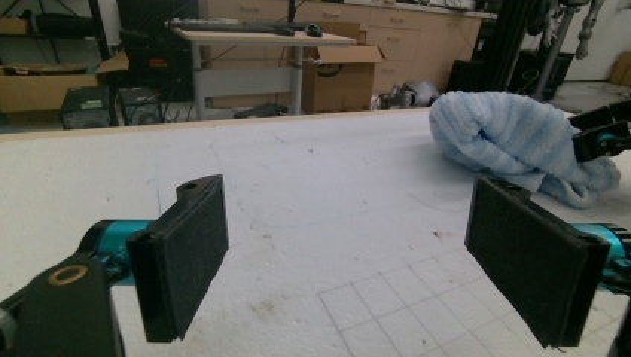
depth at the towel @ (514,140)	0.27 metres
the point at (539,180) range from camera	0.28 metres
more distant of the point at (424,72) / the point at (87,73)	the point at (424,72)
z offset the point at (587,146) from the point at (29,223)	0.06 metres
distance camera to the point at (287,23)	1.64 metres
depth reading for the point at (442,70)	3.14 metres
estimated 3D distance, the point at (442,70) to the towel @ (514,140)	3.22 metres
